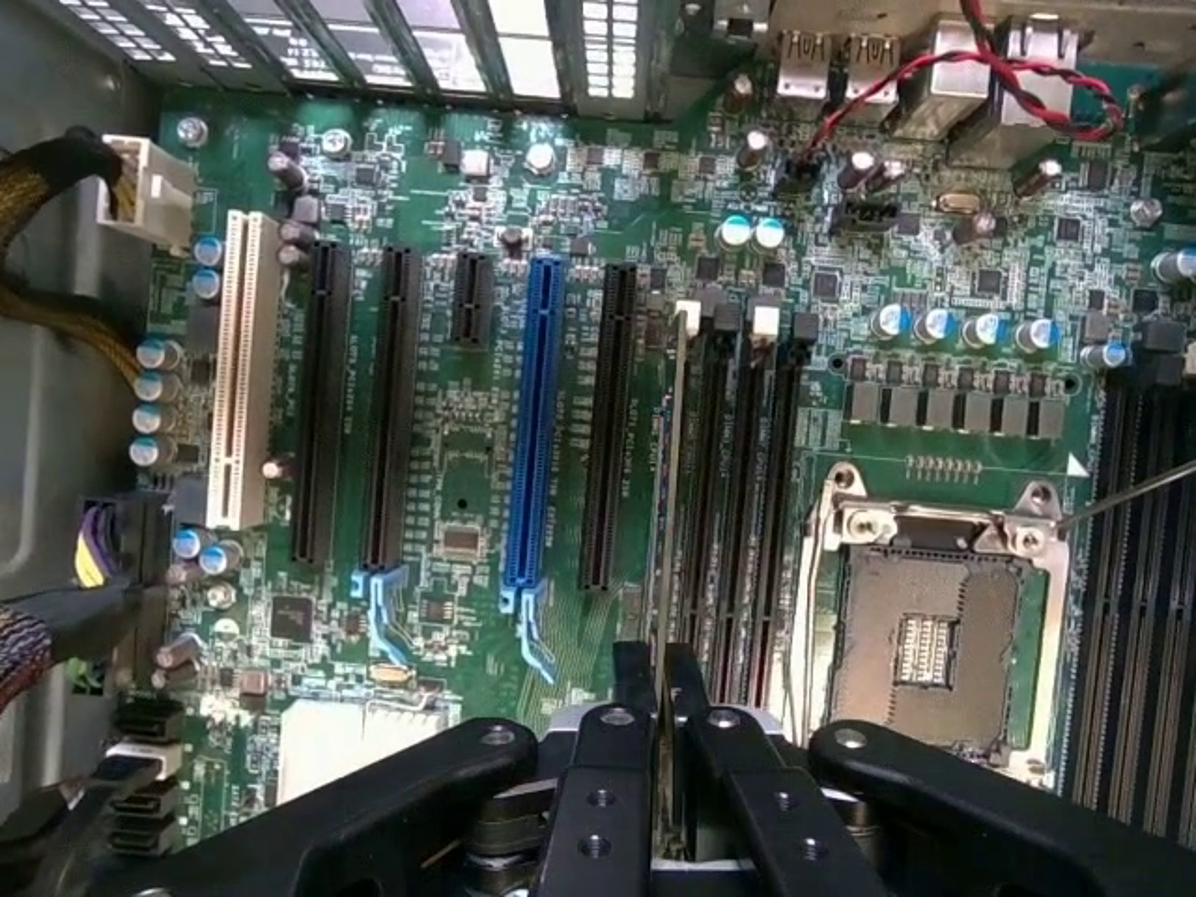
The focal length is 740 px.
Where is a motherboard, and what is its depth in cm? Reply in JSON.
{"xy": [451, 542], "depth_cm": 21.2}
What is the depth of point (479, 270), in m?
0.199
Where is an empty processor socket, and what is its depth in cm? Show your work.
Position in the image: (931, 643)
Edge pixels: (795, 603), (1064, 635)
Apparent size = √((1064 − 795)² + (635 − 603)²) = 271 px
Physical size ≈ 7.8 cm
Distance from the camera = focal length × physical size ÷ apparent size = 740 × 7.8 ÷ 271 = 21.3 cm
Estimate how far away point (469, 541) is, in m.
0.212
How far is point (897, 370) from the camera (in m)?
0.207
